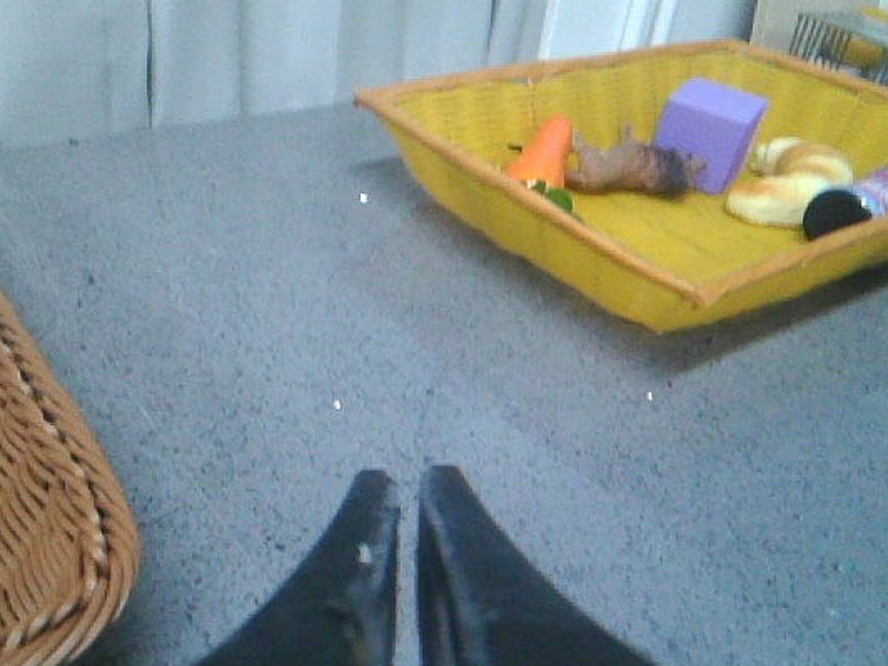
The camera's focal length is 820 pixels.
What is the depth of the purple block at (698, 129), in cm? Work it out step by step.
Physical size ≈ 6.5 cm
Edges: (662, 114), (747, 150)
Apparent size = √((747 − 662)² + (150 − 114)²) = 92 px
Depth = focal length × physical size ÷ apparent size = 820 × 6.5 ÷ 92 = 57.9 cm
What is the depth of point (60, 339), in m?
0.398
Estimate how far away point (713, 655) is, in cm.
29.3
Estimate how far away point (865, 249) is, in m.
0.479
